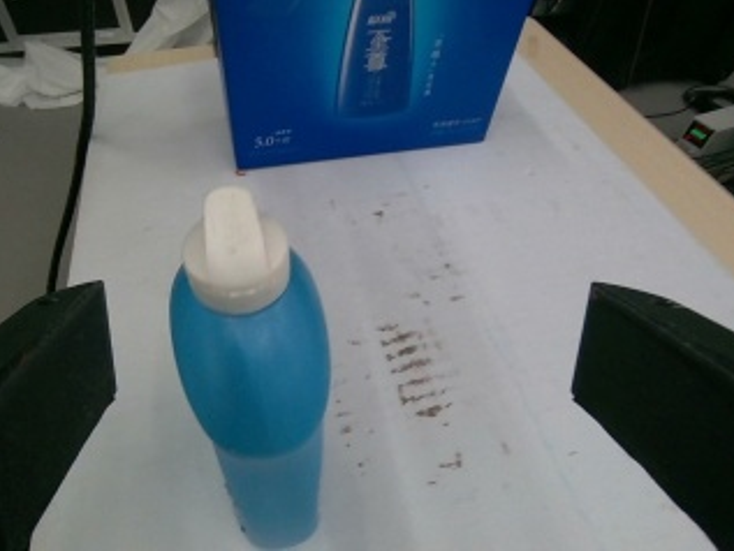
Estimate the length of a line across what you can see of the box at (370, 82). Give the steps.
Real span ≈ 24.0 cm
Opposite edges: (225, 82), (501, 82)
Span in pixels = 501 − 225 = 276 px
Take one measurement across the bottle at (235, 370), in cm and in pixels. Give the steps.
Real span ≈ 4.9 cm
Opposite edges: (182, 381), (327, 352)
Span in pixels = √((327 − 182)² + (381 − 352)²) = 148 px
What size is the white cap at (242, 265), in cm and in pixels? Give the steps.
Real span ≈ 3.1 cm
Opposite edges: (201, 221), (273, 299)
Span in pixels = √((273 − 201)² + (299 − 221)²) = 106 px
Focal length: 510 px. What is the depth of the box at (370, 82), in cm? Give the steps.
Depth = focal length × real span ÷ span in pixels = 510 × 24.0 ÷ 276 = 44.3 cm
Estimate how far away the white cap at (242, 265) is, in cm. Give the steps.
Depth = focal length × real span ÷ span in pixels = 510 × 3.1 ÷ 106 = 14.9 cm
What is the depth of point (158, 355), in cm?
34.5
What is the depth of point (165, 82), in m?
0.581
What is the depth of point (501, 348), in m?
0.343
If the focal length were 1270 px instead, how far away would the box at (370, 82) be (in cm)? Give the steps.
Depth = focal length × real span ÷ span in pixels = 1270 × 24.0 ÷ 276 = 110.4 cm
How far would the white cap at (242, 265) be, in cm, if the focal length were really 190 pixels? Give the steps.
Depth = focal length × real span ÷ span in pixels = 190 × 3.1 ÷ 106 = 5.6 cm
